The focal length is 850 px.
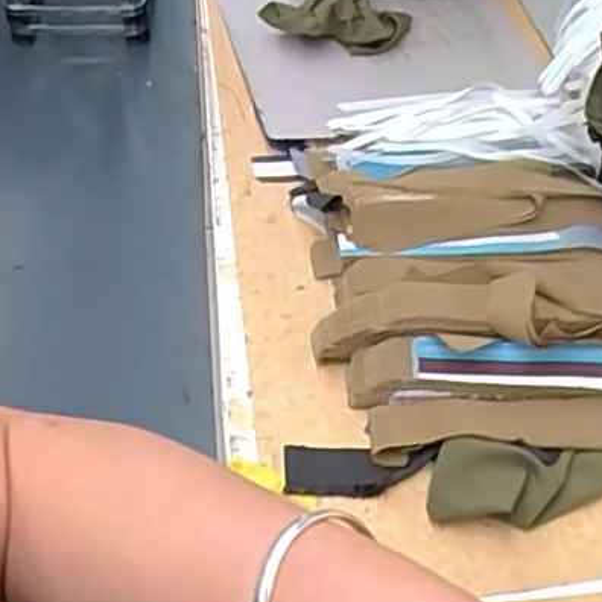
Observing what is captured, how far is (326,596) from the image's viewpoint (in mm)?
250

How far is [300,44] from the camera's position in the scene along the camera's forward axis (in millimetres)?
1002

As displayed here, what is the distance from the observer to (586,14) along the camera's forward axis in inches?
33.31

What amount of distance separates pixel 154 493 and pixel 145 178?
5.648ft

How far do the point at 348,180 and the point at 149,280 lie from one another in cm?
110.7

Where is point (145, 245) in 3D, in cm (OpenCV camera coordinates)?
(-34.5, -12.5, 189.9)

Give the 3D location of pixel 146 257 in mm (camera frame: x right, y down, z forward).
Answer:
(-338, -96, 1878)

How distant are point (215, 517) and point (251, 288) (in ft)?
1.620

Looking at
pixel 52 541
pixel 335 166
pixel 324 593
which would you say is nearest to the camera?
pixel 324 593

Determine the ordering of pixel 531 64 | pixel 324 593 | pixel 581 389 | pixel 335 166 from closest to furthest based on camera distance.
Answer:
pixel 324 593 → pixel 581 389 → pixel 335 166 → pixel 531 64

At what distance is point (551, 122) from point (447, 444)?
0.385 m

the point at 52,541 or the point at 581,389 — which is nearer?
the point at 52,541

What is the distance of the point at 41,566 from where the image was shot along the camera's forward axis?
29.7 centimetres

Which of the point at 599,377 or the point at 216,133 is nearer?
the point at 599,377

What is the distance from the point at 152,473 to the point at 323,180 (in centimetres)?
55.2

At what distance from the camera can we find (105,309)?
1.854m

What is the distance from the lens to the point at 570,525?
2.109ft

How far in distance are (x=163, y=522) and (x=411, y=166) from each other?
60.4 cm

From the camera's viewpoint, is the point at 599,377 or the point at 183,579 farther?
the point at 599,377

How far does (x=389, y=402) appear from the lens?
27.03 inches

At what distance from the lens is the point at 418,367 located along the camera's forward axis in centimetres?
69.3

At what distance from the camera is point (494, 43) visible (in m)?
1.045

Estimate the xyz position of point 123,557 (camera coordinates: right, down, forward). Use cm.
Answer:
(-5.8, 8.4, 28.6)
